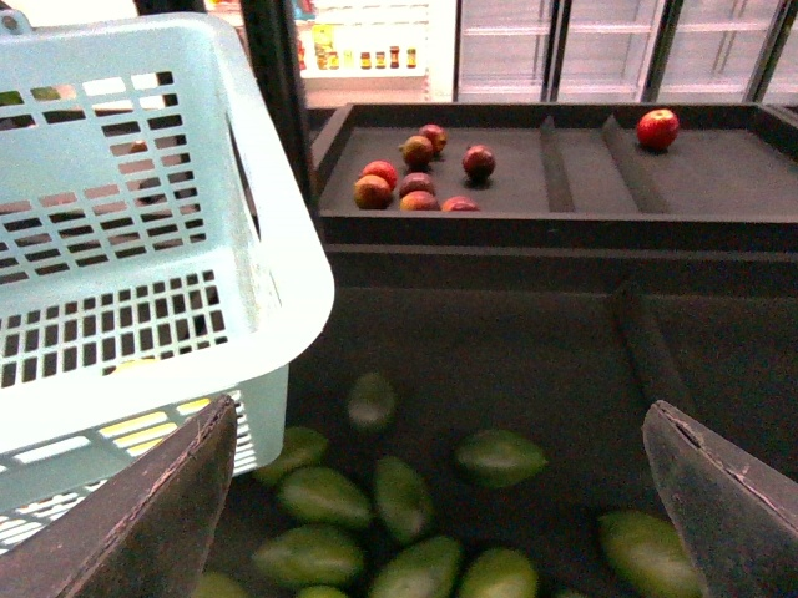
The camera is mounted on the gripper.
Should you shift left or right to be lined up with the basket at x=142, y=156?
left

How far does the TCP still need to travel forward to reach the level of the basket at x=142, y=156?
28.1 centimetres

